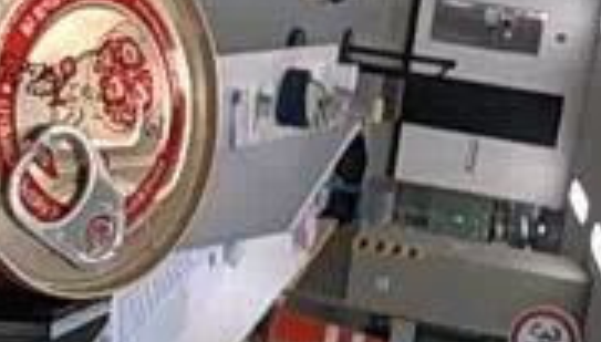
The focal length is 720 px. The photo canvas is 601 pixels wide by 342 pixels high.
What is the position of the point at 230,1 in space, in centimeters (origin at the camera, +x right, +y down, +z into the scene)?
(-31.1, -78.8, 336.4)

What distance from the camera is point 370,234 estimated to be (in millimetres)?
8526

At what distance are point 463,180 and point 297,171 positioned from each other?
9961mm

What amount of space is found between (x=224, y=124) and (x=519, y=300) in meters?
7.31

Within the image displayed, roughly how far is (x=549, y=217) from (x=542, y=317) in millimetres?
6250

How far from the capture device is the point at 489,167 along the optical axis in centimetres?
1049.5

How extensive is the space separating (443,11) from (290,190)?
9.81 metres

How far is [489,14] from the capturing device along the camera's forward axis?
10.02 m

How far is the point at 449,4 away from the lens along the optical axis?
10157 mm

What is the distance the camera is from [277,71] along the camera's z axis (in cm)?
142.6

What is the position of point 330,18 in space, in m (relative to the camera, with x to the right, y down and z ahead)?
(0.220, -1.078, 5.025)

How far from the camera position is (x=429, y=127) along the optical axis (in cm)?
1064.1

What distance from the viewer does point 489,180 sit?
10530mm

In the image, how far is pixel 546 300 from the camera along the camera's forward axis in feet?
25.43

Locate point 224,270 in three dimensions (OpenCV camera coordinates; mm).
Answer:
(-124, 169, 1296)

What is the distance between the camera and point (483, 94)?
10.31m
